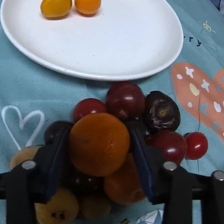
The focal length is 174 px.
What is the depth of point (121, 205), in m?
0.131
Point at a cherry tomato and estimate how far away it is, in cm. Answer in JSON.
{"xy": [196, 145], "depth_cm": 15.4}
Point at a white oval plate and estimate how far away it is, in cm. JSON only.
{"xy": [113, 50], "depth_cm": 20.9}
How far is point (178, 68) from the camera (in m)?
0.225
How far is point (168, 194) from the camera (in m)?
0.060
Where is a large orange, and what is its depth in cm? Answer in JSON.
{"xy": [99, 145], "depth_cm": 10.1}
